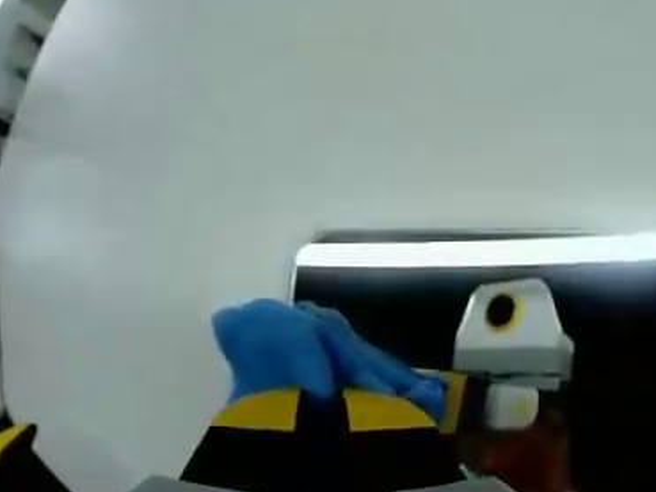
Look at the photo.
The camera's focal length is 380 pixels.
The camera is separated from the surface at (98, 459) by 21.0 centimetres.
The front-to-back separation from the surface at (182, 265) back to the surface at (38, 299) is 8.9 centimetres.
The actual distance between the surface at (153, 146) and the surface at (242, 77) is close to 8.1 centimetres.
